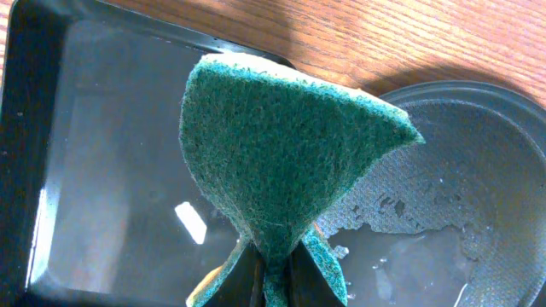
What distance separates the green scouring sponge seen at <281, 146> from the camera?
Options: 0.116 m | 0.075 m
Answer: 0.075 m
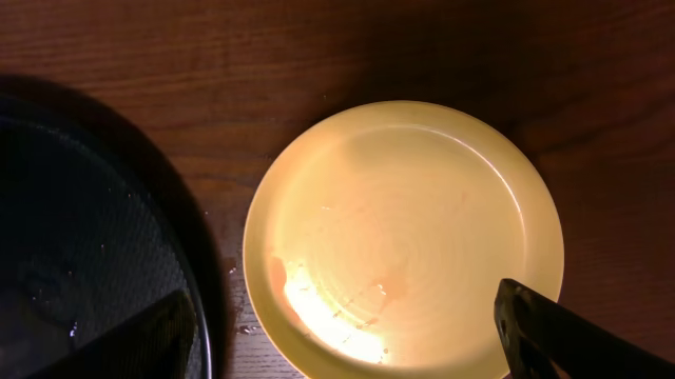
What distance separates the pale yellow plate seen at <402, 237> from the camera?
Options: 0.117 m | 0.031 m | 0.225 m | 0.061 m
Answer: 0.225 m
